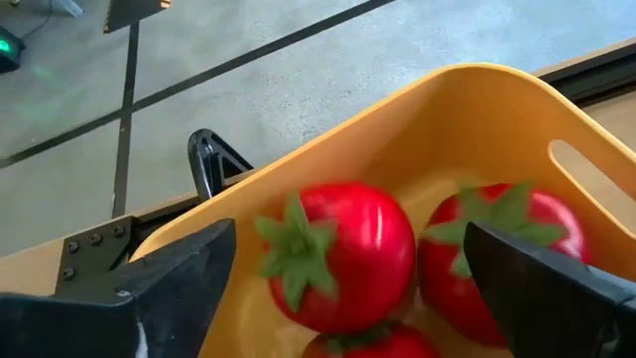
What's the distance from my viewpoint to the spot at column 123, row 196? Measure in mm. 1421 millimeters.
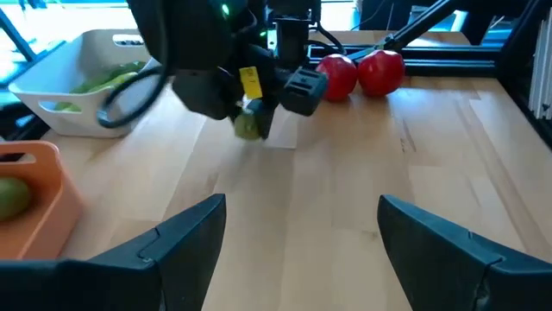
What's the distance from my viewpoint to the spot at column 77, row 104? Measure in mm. 352 millimeters.
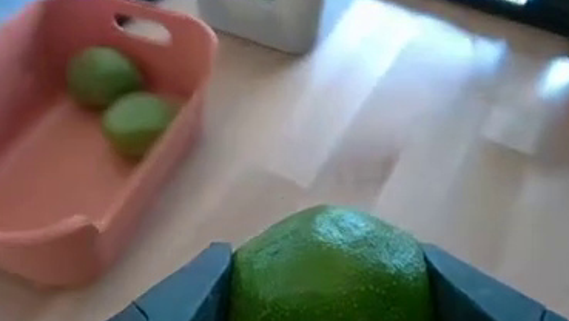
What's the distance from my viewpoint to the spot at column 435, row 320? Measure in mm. 88 millimeters.
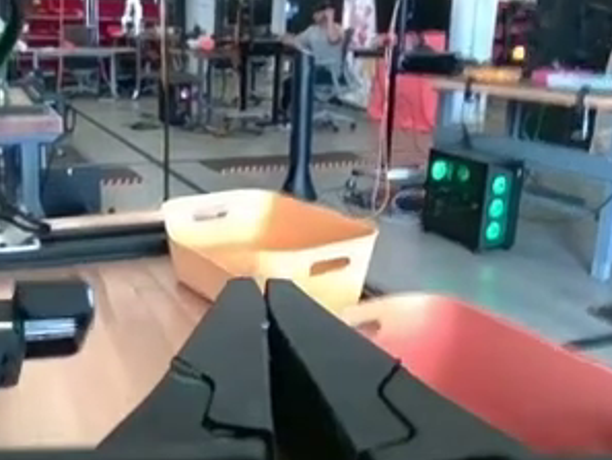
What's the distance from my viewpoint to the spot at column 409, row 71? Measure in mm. 4543 millimeters.
